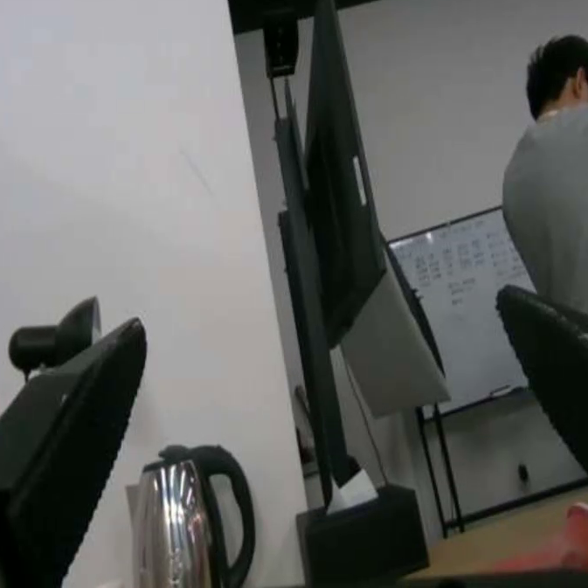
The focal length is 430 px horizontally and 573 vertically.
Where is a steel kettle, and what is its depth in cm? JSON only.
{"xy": [177, 528], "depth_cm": 68.1}
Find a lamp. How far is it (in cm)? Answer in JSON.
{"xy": [38, 346], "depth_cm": 64.8}
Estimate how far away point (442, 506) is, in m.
2.861
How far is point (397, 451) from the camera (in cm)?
304.1
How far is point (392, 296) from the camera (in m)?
1.817
